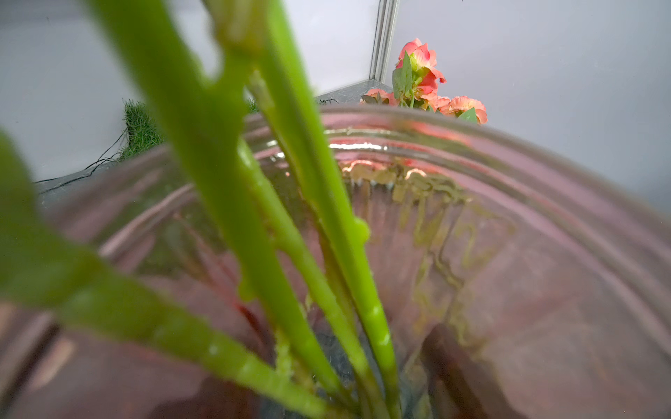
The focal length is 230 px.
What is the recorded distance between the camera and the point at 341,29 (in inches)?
22.67

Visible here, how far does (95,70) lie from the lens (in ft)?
1.119

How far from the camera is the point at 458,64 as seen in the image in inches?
22.05

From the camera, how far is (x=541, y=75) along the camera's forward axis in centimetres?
46.3

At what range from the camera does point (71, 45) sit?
0.316m

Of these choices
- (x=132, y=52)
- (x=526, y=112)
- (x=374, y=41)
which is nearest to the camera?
(x=132, y=52)

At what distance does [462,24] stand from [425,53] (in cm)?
28.5

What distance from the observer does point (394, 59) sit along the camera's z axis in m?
0.663

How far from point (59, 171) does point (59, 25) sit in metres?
0.187

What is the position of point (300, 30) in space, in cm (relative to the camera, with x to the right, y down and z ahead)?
(-7.8, -36.5, 51.9)

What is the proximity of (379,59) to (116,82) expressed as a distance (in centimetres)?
59.5

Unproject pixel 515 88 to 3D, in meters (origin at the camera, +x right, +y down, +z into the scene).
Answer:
(0.383, -0.237, 0.500)

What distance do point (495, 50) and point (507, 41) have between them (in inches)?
0.93

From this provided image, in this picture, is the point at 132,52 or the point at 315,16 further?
the point at 315,16

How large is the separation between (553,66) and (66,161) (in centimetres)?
85.0

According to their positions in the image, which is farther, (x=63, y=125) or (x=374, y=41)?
(x=374, y=41)

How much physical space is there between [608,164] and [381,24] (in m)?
0.579

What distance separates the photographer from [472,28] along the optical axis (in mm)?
516

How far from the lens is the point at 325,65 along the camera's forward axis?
0.599m

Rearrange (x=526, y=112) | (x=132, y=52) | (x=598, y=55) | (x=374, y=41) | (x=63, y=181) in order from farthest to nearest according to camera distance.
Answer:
1. (x=374, y=41)
2. (x=526, y=112)
3. (x=598, y=55)
4. (x=63, y=181)
5. (x=132, y=52)

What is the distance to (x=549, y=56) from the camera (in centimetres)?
44.6

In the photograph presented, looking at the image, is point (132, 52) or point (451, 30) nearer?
point (132, 52)

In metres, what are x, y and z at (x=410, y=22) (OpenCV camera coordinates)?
(0.193, -0.444, 0.603)
